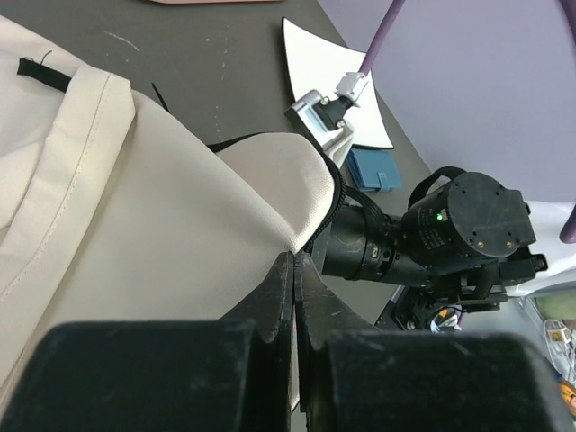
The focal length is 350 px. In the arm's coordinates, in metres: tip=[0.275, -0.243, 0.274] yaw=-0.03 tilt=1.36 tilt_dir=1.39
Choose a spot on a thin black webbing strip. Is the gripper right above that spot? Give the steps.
Thin black webbing strip: at (29, 67)
Spot straight below the gripper: (150, 328)
Gap right in the image ≈ -0.148 m
Gap up in the image ≈ 0.184 m
Image right, in the arm's axes = (cos(yaw), sin(yaw)) = (cos(-0.03), sin(-0.03)) = (1.000, -0.030)
Image up, in the arm's axes = (-sin(yaw), cos(yaw)) = (0.030, 1.000)
Move = gap right × image right + gap up × image up = -0.148 × (1.000, -0.030) + 0.184 × (0.030, 1.000) = (-0.142, 0.188) m
Goal = tip + move = (0.275, -0.243) + (-0.142, 0.188) = (0.133, -0.055) m
Distance to move = √((-0.142)² + 0.188²) = 0.236 m
Lined up (within 0.02 m)? 0.236 ≥ 0.02, so no
